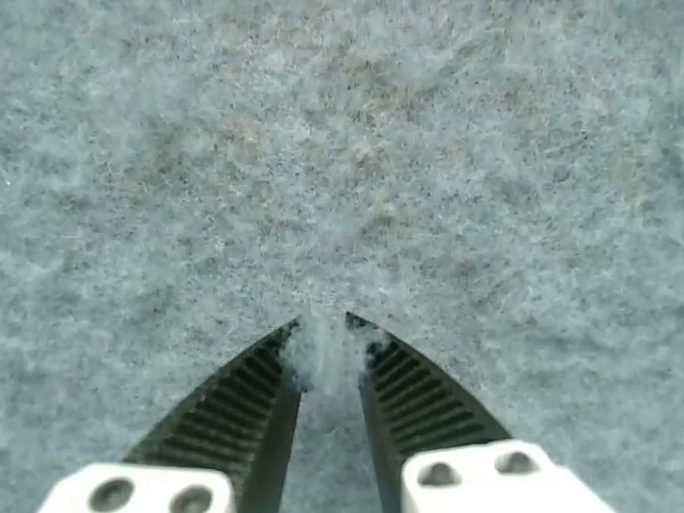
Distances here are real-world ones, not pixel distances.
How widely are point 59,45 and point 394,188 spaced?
111 millimetres

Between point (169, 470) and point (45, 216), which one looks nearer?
point (169, 470)

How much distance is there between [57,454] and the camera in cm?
13.4

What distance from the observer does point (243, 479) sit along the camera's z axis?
0.259 ft

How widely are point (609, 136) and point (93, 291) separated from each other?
156 mm

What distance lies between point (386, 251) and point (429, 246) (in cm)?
1.2

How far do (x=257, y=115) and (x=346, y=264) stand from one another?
52 millimetres

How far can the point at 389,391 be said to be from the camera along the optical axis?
0.10 meters

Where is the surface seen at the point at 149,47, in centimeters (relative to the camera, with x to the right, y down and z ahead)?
(-5.8, -6.3, 14.7)

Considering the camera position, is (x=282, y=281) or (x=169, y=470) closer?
(x=169, y=470)

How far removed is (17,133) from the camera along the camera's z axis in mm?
144

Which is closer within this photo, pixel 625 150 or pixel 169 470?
pixel 169 470

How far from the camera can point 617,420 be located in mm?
132

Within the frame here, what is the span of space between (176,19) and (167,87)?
0.071 feet

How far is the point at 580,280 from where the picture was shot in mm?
137

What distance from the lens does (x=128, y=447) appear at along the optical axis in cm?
13.4

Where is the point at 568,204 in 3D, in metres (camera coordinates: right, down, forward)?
(0.065, -0.015, 0.139)

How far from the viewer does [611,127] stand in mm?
142

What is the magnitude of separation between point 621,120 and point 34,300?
0.583ft

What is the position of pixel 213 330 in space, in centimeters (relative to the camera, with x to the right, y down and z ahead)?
(-3.6, 2.1, 13.7)

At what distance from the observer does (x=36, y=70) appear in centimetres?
14.7
